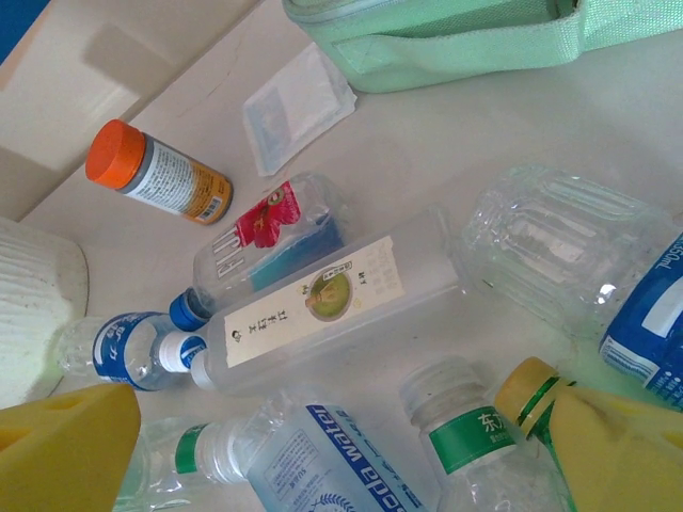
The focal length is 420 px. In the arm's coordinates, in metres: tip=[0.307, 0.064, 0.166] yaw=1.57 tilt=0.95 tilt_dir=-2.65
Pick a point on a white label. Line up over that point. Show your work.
White label: pixel (361, 282)
Where the gripper would land: (490, 403)
Offset right in the image ≈ -0.052 m
Offset up in the image ≈ 0.058 m
Image right, in the arm's axes = (cos(yaw), sin(yaw)) = (cos(1.57), sin(1.57)) = (0.001, 1.000)
Image up, in the arm's axes = (-sin(yaw), cos(yaw)) = (-1.000, 0.001)
Move = offset right × image right + offset up × image up = -0.052 × (0.001, 1.000) + 0.058 × (-1.000, 0.001) = (-0.058, -0.052) m
New position = tip + move = (0.307, 0.064) + (-0.058, -0.052) = (0.249, 0.012) m
Distance to move = √((-0.058)² + (-0.052)²) = 0.078 m
Lined up already (within 0.02 m)? 0.078 ≥ 0.02, so no
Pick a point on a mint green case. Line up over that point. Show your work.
Mint green case: pixel (390, 45)
Where the gripper would land: (490, 403)
Offset right in the image ≈ -0.031 m
Offset up in the image ≈ 0.203 m
Image right, in the arm's axes = (cos(yaw), sin(yaw)) = (cos(1.57), sin(1.57)) = (0.001, 1.000)
Image up, in the arm's axes = (-sin(yaw), cos(yaw)) = (-1.000, 0.001)
Move = offset right × image right + offset up × image up = -0.031 × (0.001, 1.000) + 0.203 × (-1.000, 0.001) = (-0.203, -0.031) m
New position = tip + move = (0.307, 0.064) + (-0.203, -0.031) = (0.104, 0.033) m
Distance to move = √((-0.203)² + (-0.031)²) = 0.205 m
Lined up already (within 0.02 m)? 0.205 ≥ 0.02, so no
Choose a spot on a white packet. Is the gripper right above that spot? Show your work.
White packet: pixel (306, 98)
Where the gripper would land: (490, 403)
Offset right in the image ≈ -0.133 m
Offset up in the image ≈ 0.243 m
Image right, in the arm's axes = (cos(yaw), sin(yaw)) = (cos(1.57), sin(1.57)) = (0.001, 1.000)
Image up, in the arm's axes = (-sin(yaw), cos(yaw)) = (-1.000, 0.001)
Move = offset right × image right + offset up × image up = -0.133 × (0.001, 1.000) + 0.243 × (-1.000, 0.001) = (-0.243, -0.133) m
New position = tip + move = (0.307, 0.064) + (-0.243, -0.133) = (0.064, -0.069) m
Distance to move = √((-0.243)² + (-0.133)²) = 0.277 m
Lined up (within 0.02 m)? 0.277 ≥ 0.02, so no
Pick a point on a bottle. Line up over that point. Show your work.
Bottle: pixel (297, 224)
Where the gripper would land: (490, 403)
Offset right in the image ≈ -0.102 m
Offset up in the image ≈ 0.104 m
Image right, in the arm's axes = (cos(yaw), sin(yaw)) = (cos(1.57), sin(1.57)) = (0.001, 1.000)
Image up, in the arm's axes = (-sin(yaw), cos(yaw)) = (-1.000, 0.001)
Move = offset right × image right + offset up × image up = -0.102 × (0.001, 1.000) + 0.104 × (-1.000, 0.001) = (-0.104, -0.102) m
New position = tip + move = (0.307, 0.064) + (-0.104, -0.102) = (0.203, -0.038) m
Distance to move = √((-0.104)² + (-0.102)²) = 0.146 m
Lined up already (within 0.02 m)? 0.146 ≥ 0.02, so no
